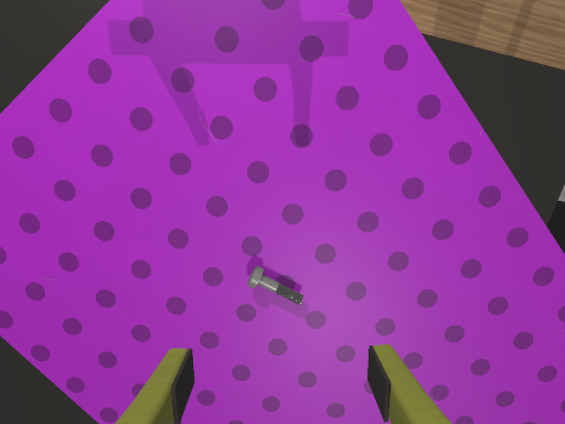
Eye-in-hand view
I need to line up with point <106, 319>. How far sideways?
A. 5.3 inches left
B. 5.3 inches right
A
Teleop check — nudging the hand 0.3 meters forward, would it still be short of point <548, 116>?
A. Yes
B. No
B
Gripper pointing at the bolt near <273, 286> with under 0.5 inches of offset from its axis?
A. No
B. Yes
A
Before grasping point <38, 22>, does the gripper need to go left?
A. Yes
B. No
A
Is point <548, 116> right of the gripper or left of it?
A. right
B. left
A
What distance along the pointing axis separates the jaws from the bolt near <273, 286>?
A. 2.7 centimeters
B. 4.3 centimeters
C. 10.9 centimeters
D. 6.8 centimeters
C
